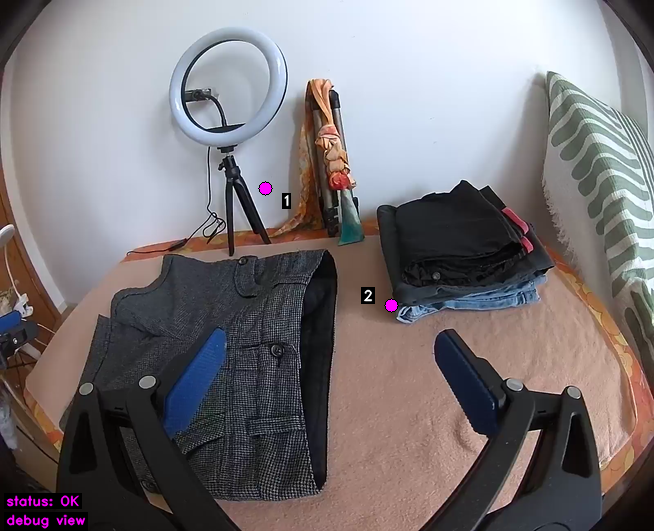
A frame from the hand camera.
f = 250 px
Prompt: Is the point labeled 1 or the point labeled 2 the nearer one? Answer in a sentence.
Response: The point labeled 2 sits closer.

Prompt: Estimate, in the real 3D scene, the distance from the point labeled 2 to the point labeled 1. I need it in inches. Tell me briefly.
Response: Roughly 15.7 inches.

